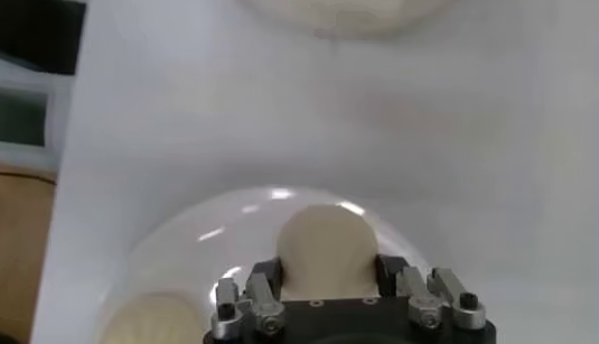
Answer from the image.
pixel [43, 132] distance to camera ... 830 mm
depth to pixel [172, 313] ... 316 mm
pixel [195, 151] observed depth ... 338 mm
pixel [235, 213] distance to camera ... 317 mm
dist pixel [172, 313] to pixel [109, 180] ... 128 mm
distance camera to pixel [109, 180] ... 330 mm
